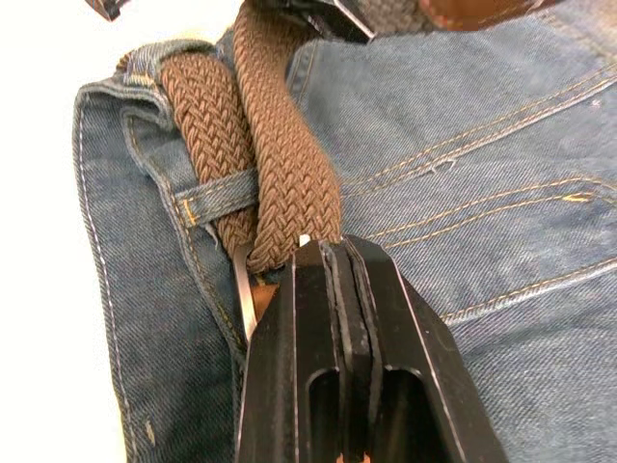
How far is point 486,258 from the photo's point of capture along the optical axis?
144mm

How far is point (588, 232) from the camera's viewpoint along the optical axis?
15.2 cm

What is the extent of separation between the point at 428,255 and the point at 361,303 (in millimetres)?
86

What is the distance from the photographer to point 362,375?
61 millimetres

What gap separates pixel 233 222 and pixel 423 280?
71mm

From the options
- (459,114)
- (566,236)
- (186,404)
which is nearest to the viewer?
(186,404)

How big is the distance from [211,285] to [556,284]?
0.124 meters

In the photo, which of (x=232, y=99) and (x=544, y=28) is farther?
(x=544, y=28)

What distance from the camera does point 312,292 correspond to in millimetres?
69

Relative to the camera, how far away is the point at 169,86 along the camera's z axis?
0.135 m

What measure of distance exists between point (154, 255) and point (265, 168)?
5.6 centimetres

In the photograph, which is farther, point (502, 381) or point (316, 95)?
point (316, 95)

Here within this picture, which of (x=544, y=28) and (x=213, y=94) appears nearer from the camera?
(x=213, y=94)

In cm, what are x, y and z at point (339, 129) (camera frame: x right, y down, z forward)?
(1.6, -4.9, 18.5)

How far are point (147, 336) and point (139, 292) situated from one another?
16 millimetres

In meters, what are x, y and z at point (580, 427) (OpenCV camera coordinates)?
(0.082, 0.059, 0.114)

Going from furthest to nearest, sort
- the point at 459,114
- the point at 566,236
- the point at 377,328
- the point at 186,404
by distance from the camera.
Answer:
the point at 459,114 > the point at 566,236 > the point at 186,404 > the point at 377,328

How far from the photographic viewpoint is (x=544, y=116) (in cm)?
18.9

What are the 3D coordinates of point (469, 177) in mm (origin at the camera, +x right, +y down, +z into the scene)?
(70, -23, 164)

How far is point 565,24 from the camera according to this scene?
224mm

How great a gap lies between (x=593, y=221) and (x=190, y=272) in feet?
0.526

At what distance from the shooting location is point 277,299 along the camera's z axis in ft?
0.230

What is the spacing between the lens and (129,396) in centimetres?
11.5
